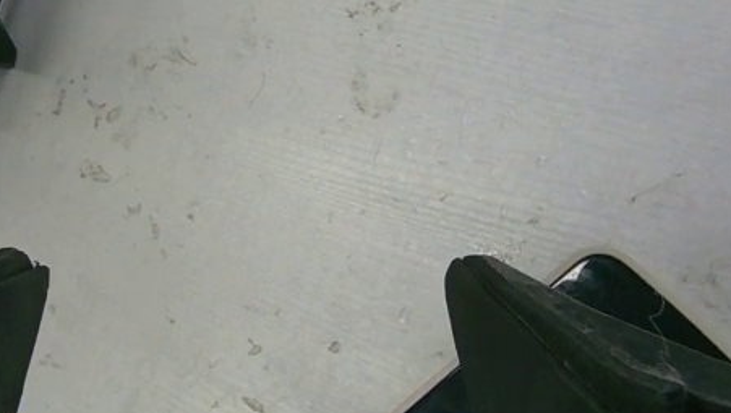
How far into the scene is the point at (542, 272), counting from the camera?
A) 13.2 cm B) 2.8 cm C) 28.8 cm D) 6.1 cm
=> C) 28.8 cm
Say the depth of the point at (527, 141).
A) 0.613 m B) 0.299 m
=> B) 0.299 m
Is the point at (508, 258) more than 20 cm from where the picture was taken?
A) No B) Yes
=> B) Yes
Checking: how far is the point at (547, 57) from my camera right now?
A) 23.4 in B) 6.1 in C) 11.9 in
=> C) 11.9 in
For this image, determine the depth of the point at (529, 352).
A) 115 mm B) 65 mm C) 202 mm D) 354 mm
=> A) 115 mm
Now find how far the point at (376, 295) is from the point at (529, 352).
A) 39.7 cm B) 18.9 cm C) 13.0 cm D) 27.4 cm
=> B) 18.9 cm
